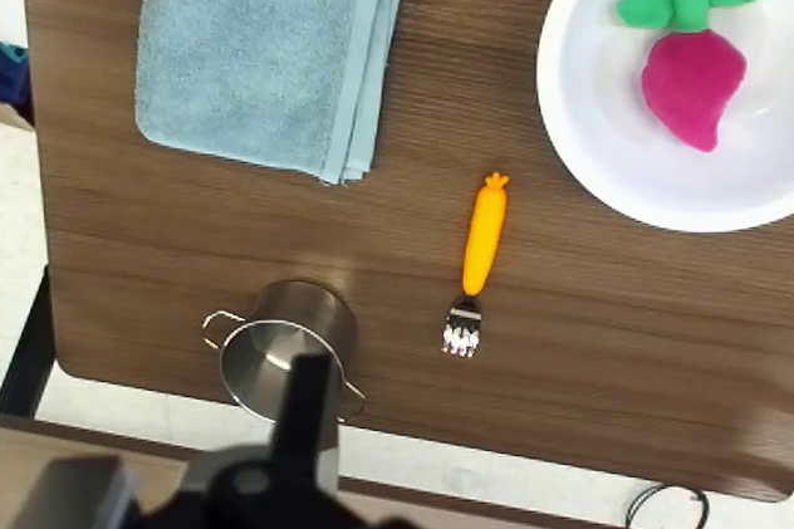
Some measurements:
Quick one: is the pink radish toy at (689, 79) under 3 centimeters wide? No
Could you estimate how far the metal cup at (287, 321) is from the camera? About 66.6 centimeters.
